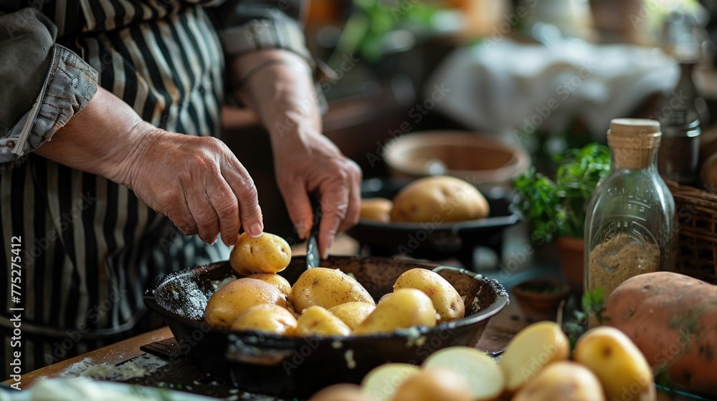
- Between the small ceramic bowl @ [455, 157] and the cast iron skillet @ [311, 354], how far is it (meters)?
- Straight line: 0.868 m.
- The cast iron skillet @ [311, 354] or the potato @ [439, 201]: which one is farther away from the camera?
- the potato
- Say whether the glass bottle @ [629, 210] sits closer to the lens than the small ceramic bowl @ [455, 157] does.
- Yes.
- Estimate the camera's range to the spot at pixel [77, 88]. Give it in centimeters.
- Somewhere near 91.7 cm.
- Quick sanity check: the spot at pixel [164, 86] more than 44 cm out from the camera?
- Yes.
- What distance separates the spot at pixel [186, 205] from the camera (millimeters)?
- That's 924 mm.
